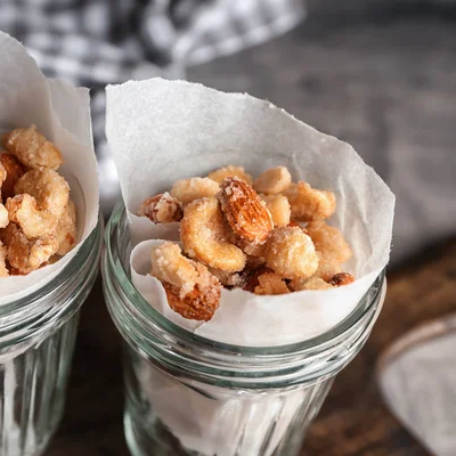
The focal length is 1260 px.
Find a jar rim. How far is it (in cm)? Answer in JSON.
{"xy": [222, 347], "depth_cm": 35.1}
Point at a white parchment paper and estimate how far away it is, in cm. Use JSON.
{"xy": [257, 145], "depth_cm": 39.5}
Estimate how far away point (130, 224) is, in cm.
37.0
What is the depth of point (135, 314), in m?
0.36
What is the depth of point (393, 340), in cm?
47.1
